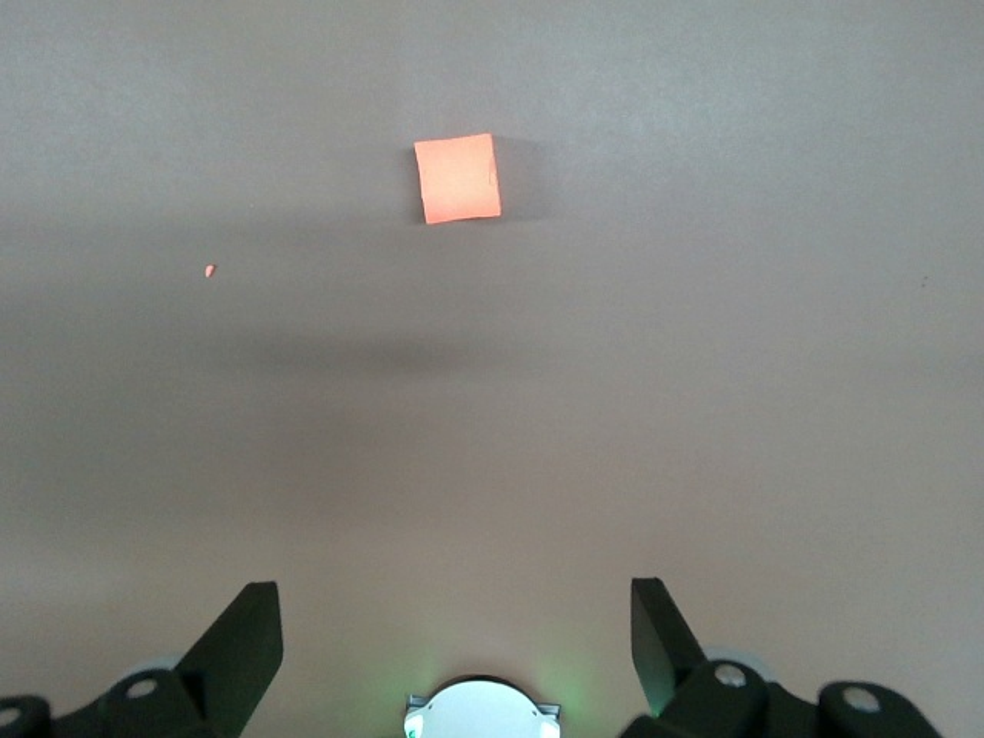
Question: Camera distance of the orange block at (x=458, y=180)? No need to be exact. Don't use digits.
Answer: Four hundred sixty-five millimetres

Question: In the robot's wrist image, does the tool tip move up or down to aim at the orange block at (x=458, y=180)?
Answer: Up

